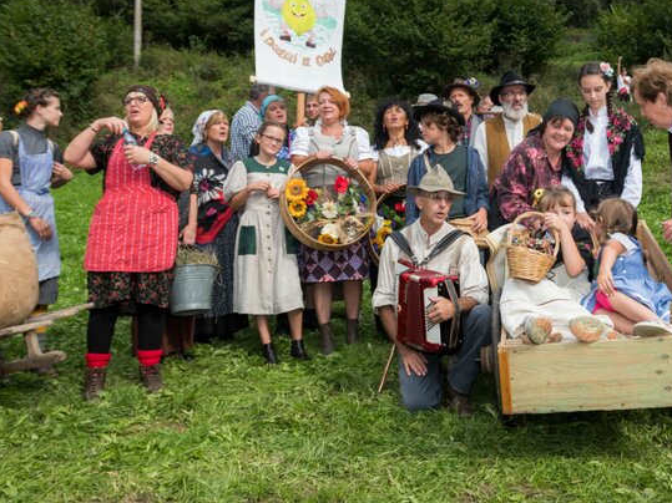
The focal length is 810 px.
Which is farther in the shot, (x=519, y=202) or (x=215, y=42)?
(x=215, y=42)

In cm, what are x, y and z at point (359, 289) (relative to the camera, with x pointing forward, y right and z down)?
(655, 21, 29)

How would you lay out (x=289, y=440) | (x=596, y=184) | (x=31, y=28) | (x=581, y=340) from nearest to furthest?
(x=581, y=340) → (x=289, y=440) → (x=596, y=184) → (x=31, y=28)

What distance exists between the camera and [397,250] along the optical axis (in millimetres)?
5082

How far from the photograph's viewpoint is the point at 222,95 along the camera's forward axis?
91.3 feet

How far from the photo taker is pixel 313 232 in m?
6.02

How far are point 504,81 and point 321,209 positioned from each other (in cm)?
180

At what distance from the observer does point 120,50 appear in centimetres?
3010

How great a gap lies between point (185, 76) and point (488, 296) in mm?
25873

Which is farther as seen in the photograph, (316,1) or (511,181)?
(316,1)

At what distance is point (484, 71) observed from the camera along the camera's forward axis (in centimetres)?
2697

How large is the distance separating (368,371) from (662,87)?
110 inches

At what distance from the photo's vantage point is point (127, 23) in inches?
1319

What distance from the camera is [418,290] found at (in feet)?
15.4

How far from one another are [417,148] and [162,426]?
290 centimetres

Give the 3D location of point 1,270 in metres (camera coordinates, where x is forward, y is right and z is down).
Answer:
(4.79, -1.85, 0.09)

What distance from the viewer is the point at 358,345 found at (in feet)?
21.0

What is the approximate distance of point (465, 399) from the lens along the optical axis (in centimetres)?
485

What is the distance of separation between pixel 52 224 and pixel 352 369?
2.38 m

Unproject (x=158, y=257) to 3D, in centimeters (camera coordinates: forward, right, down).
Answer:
(549, -114, 2)

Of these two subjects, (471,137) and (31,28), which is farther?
(31,28)

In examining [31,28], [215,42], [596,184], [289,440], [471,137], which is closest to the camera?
[289,440]

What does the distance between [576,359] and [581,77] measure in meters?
2.68
